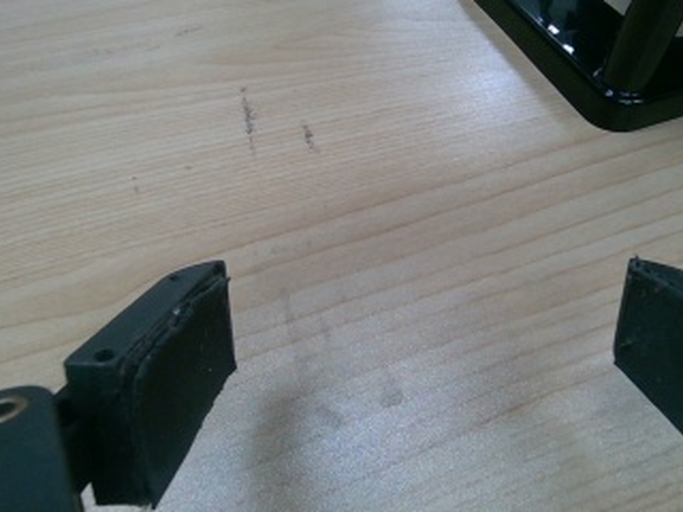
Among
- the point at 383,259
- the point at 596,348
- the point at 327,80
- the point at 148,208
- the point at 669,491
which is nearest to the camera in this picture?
the point at 669,491

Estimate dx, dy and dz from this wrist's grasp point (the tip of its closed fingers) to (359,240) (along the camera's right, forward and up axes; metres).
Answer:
(-0.012, 0.035, 0.013)

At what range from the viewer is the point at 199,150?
17.8 centimetres

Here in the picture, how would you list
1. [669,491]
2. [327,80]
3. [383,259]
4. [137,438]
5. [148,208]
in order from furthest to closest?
[327,80], [148,208], [383,259], [669,491], [137,438]

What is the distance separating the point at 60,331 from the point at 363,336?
0.09 metres

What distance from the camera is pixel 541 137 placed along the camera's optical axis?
6.48 inches

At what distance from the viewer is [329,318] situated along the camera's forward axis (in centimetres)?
13.3

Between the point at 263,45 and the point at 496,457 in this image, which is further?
the point at 263,45

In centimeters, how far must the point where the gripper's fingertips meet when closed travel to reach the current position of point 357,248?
3.6

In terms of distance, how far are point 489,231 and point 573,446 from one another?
0.216 feet

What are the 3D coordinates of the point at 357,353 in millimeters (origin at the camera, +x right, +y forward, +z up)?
(5, 126, -26)

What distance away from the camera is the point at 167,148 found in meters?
0.18

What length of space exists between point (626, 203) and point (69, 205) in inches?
7.46

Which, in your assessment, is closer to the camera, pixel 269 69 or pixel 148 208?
pixel 148 208

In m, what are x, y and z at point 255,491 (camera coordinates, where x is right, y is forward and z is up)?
(-0.020, 0.110, -0.055)

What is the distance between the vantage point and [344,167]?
166 mm

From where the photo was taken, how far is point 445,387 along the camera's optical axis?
4.64 inches

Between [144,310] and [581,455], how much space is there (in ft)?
0.33

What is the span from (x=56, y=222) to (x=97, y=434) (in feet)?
0.41

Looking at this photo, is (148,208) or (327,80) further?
(327,80)

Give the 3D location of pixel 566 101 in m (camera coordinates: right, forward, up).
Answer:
(0.088, 0.174, 0.060)

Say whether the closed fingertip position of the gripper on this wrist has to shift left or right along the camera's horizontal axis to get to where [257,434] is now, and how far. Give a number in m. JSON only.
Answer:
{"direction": "left", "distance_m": 0.038}

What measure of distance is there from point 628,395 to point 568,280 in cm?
3.5

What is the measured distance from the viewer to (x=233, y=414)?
0.12 meters

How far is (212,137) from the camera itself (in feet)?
0.60

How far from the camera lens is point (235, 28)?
0.23m

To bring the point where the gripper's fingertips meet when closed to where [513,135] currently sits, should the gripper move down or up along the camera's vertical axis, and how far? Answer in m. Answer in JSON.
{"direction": "up", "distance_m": 0.052}
